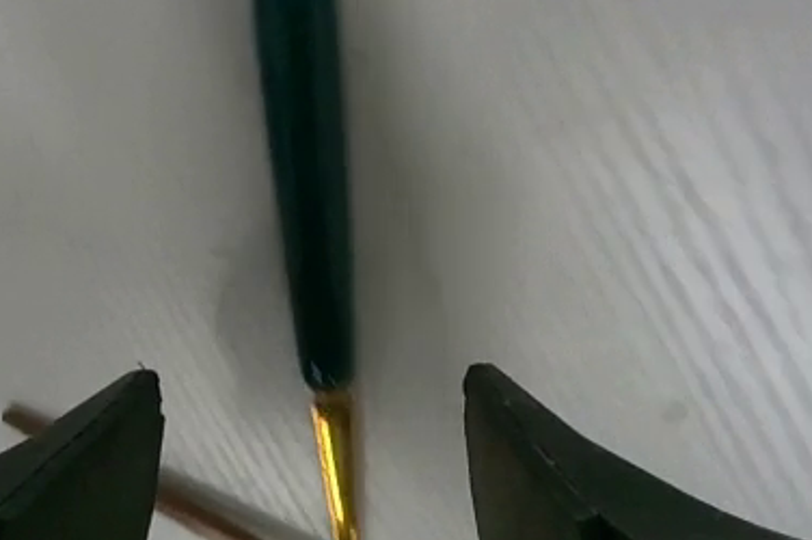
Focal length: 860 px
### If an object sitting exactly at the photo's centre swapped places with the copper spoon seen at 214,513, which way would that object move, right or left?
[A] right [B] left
B

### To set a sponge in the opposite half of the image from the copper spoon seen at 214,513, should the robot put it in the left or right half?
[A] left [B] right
B

